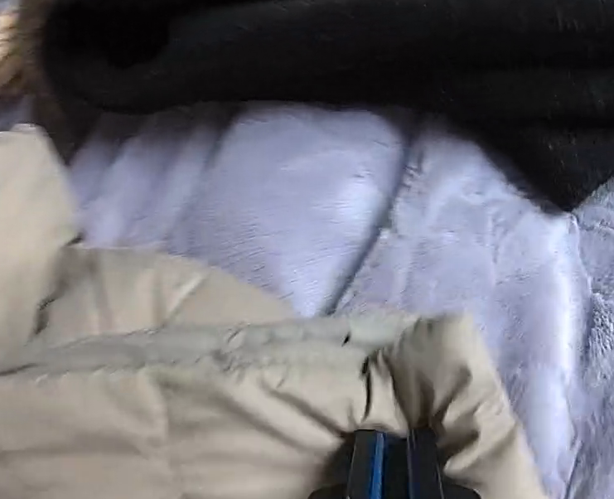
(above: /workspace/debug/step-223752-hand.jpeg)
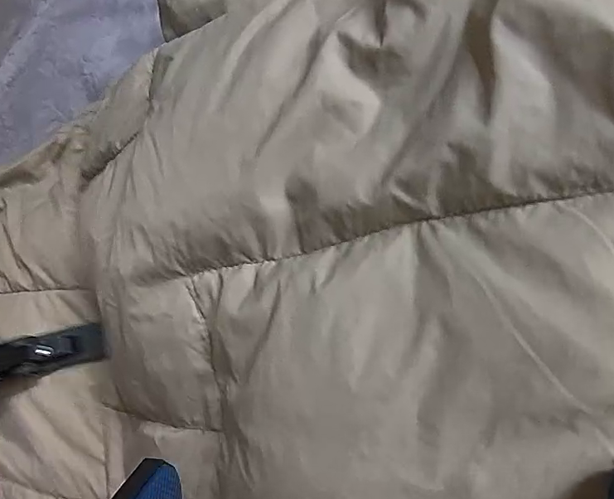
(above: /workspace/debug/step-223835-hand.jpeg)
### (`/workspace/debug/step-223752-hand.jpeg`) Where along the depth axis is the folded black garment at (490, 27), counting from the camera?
Roughly 14.8cm.

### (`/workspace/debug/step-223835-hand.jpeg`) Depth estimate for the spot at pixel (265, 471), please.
I'd say 14.9cm.

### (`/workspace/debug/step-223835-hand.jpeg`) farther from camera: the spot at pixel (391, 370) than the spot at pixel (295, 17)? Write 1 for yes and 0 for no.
0

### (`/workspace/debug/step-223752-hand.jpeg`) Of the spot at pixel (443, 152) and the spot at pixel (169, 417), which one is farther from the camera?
The spot at pixel (443, 152), I'd say.

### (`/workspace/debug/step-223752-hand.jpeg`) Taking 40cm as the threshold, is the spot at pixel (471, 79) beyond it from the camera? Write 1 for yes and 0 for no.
0

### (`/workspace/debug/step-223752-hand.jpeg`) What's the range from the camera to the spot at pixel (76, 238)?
Depth: 21.7cm.

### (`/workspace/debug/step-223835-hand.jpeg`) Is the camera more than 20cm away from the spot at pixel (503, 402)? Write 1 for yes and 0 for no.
0

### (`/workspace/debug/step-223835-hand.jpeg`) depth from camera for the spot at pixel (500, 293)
That's 11.6cm.

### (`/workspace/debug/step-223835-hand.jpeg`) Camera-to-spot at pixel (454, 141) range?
12.5cm, roughly.

